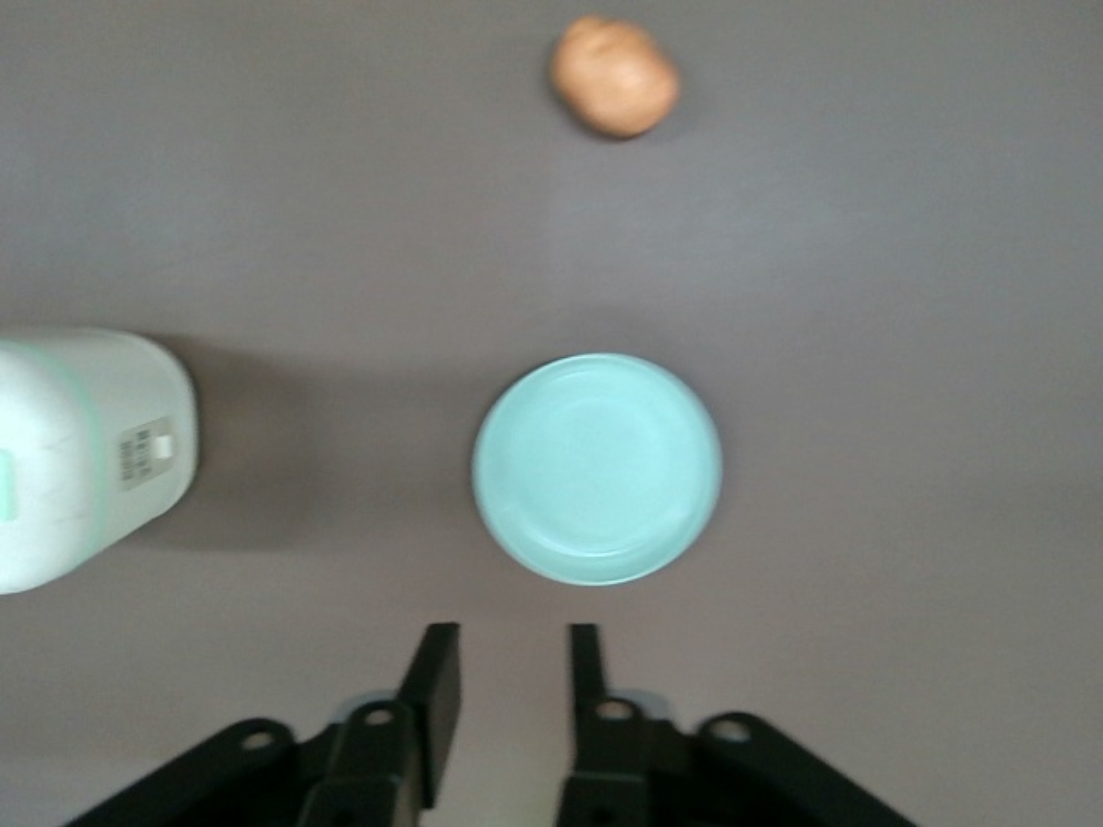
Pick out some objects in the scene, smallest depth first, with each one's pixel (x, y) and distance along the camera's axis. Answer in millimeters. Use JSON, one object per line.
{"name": "brown potato", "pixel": [616, 78], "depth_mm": 468}
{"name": "turquoise plate", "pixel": [597, 469], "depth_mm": 570}

